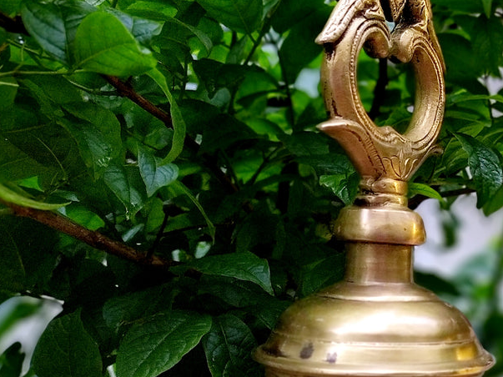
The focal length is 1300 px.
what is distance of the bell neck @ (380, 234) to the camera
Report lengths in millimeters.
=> Estimated at 349 mm.
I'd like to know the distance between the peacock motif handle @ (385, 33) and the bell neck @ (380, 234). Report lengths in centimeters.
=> I'd say 5.4 cm.
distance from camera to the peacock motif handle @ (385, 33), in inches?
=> Estimated at 13.8 in.
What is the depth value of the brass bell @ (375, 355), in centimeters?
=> About 33.5 cm from the camera.
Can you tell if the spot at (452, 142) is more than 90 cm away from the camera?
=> No.
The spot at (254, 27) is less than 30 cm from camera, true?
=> No.
